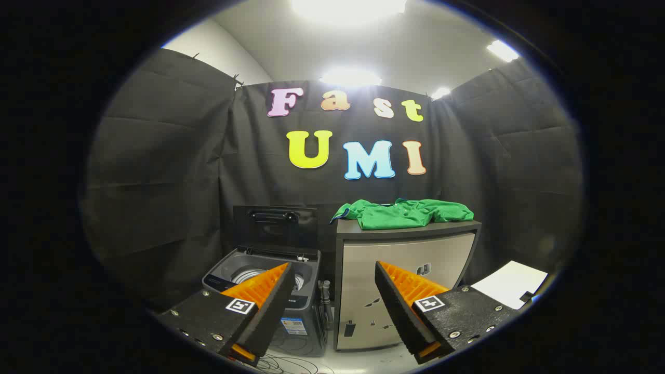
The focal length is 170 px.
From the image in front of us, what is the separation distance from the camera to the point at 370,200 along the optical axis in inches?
46.93

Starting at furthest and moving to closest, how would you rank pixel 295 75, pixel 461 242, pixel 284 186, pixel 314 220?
pixel 295 75 > pixel 284 186 > pixel 314 220 > pixel 461 242

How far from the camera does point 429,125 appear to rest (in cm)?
123.3

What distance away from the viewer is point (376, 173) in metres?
1.193

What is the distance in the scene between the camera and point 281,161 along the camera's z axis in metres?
1.123

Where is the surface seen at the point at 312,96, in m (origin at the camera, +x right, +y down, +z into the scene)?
(-0.194, -0.894, 1.147)

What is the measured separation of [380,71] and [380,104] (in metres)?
0.871

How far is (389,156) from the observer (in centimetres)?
120.1

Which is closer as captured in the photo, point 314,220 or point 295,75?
point 314,220

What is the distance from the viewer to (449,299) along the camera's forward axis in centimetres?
6.0

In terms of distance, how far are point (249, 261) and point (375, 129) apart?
1278 millimetres

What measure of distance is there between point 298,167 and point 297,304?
0.994 meters

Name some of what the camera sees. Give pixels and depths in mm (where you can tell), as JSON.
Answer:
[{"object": "green clothes", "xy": [404, 213]}, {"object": "open-lidded washing machine", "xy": [294, 324]}, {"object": "cabinet", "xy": [395, 253], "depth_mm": 361}]

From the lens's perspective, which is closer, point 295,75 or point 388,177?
point 388,177

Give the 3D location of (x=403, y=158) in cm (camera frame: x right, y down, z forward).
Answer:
(51.3, -31.0, 120.4)

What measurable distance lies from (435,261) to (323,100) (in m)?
1.377

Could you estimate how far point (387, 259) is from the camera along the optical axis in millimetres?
364

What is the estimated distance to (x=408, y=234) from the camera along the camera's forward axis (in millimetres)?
356
